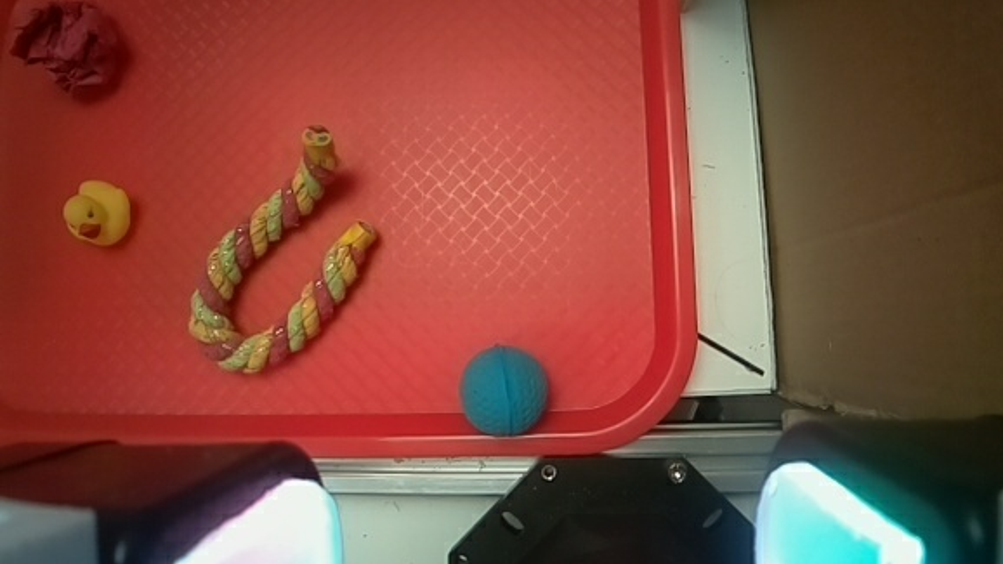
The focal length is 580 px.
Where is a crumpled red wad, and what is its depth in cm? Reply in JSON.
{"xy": [72, 44], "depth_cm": 27.9}
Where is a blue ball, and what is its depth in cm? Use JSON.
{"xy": [507, 391], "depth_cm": 25.1}
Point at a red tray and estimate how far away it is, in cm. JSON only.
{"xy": [521, 21], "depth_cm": 30.5}
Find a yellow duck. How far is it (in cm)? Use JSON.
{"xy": [98, 214], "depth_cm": 28.3}
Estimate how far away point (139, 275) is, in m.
0.299
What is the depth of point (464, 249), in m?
0.293
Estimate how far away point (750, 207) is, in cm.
29.3
